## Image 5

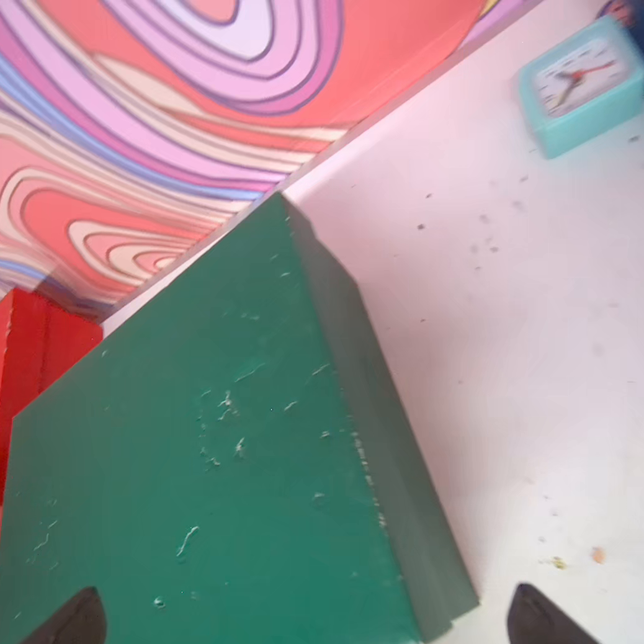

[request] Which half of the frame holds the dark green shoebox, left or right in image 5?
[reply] left
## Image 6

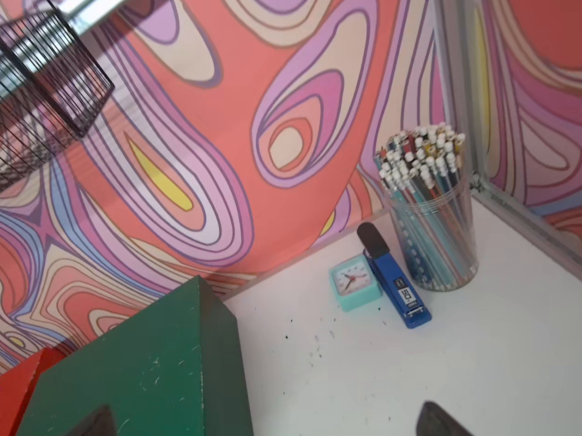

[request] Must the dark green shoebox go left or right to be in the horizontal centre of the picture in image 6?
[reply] right
